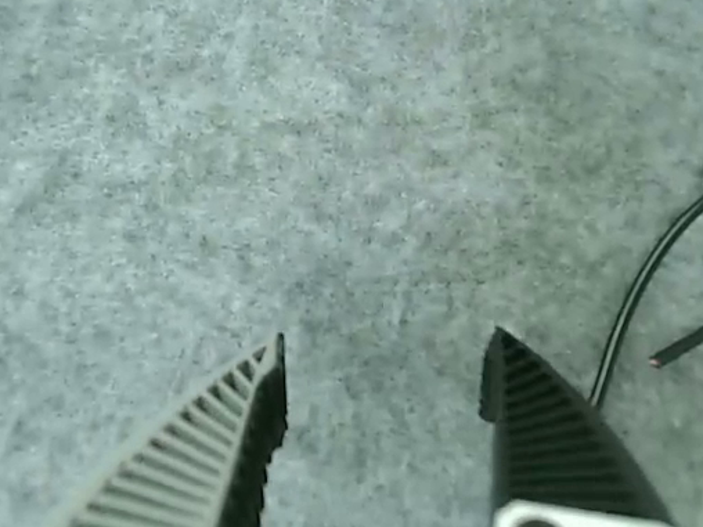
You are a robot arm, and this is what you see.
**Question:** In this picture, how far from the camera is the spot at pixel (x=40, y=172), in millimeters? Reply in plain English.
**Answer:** I'd say 149 mm.

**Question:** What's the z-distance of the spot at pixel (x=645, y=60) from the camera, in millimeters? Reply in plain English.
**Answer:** 167 mm.

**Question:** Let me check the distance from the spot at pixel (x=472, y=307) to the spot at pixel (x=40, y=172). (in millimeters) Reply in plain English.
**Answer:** 109 mm or so.

